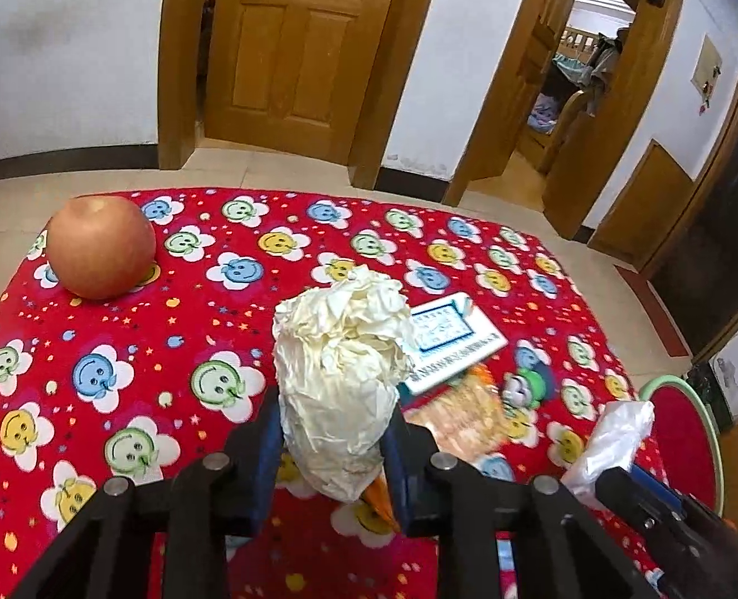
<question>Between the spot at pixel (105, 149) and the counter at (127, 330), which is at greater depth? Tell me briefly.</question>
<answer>The spot at pixel (105, 149) is deeper.</answer>
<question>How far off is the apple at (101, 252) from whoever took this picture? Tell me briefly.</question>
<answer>It's 0.151 metres away.</answer>
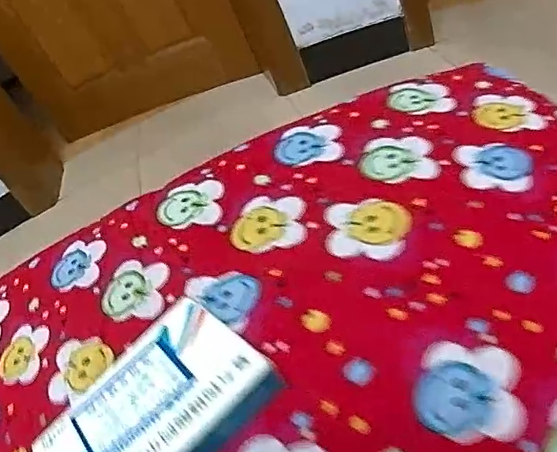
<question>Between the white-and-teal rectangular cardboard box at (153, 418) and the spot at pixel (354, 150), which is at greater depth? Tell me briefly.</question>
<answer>The spot at pixel (354, 150) is deeper.</answer>
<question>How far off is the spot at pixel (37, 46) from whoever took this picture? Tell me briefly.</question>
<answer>It's 1.435 metres away.</answer>
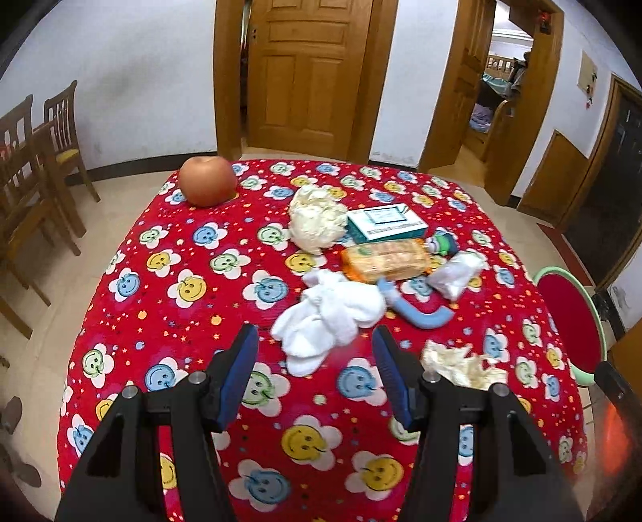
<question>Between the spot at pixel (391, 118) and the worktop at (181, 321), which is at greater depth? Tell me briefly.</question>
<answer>The spot at pixel (391, 118) is deeper.</answer>
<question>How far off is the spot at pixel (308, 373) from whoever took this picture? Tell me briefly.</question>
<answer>It's 0.165 metres away.</answer>
